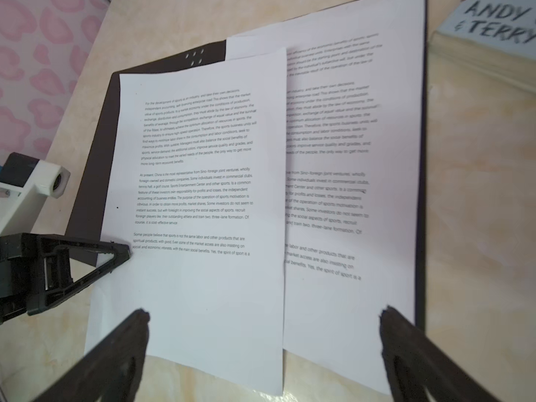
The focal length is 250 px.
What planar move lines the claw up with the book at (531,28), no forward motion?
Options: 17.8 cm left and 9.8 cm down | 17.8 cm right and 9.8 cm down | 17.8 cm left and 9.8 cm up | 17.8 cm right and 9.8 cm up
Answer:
17.8 cm right and 9.8 cm up
